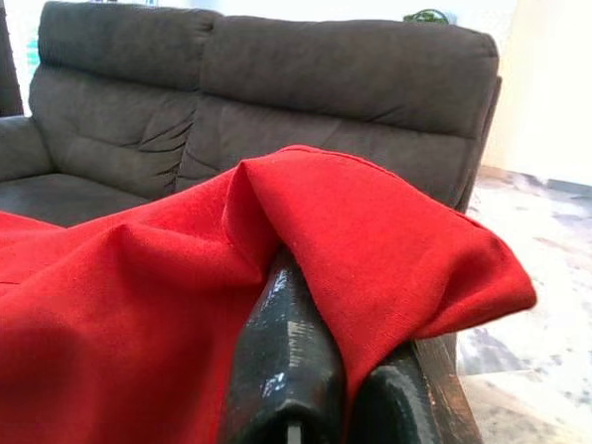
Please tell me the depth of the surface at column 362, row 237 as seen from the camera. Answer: Maybe 0.065 meters.
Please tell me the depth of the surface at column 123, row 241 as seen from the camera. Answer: Maybe 0.090 meters.
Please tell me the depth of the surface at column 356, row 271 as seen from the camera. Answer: Maybe 0.061 meters.
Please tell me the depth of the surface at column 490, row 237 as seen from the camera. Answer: Maybe 0.068 meters.
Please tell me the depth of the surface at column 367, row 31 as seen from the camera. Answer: Maybe 0.845 meters.
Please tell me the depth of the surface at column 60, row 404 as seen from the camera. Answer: Maybe 0.080 meters.
